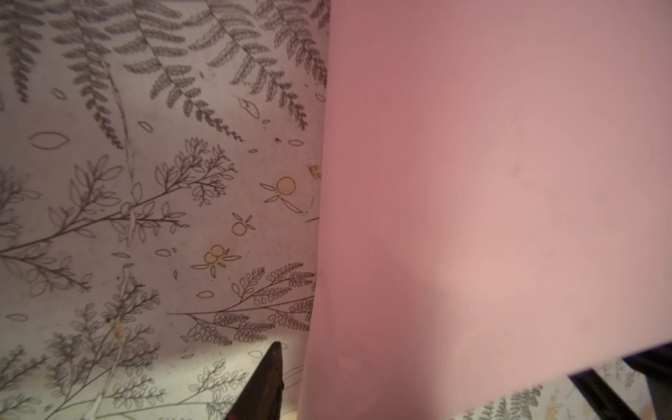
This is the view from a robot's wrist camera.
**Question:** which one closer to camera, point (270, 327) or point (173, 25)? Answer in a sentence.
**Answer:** The closer one is point (173, 25).

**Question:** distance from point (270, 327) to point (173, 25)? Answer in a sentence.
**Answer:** I'd say 4.9 in.

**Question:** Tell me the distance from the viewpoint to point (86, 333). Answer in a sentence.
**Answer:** Point (86, 333) sits about 3.6 in away.

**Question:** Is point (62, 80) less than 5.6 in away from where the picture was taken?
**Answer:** yes

